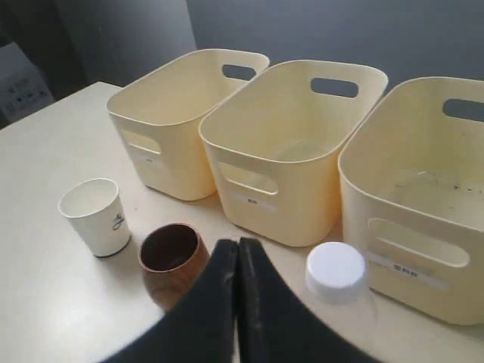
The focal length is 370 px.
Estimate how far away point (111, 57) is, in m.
1.67
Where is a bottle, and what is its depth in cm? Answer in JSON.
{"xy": [340, 299], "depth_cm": 24.3}
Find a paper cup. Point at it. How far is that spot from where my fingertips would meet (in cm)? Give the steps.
Where the fingertips would meet: at (239, 264), depth ≈ 12.0 cm
Paper cup: at (103, 236), depth ≈ 47.1 cm
Forward = object depth − fingertip depth = 47.1 − 12.0 = 35.1 cm
Right of the fingertips ≈ -17.3 cm
Down from the fingertips ≈ 5.7 cm
Straight-line distance = √(forward² + right² + down²) = √(35.1² + (-17.3)² + 5.7²) = 39.5 cm
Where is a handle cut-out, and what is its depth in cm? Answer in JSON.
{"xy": [325, 86], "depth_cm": 68.6}
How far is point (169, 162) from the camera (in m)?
0.51
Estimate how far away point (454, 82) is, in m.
0.46
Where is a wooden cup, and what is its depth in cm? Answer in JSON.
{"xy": [174, 253], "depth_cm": 43.4}
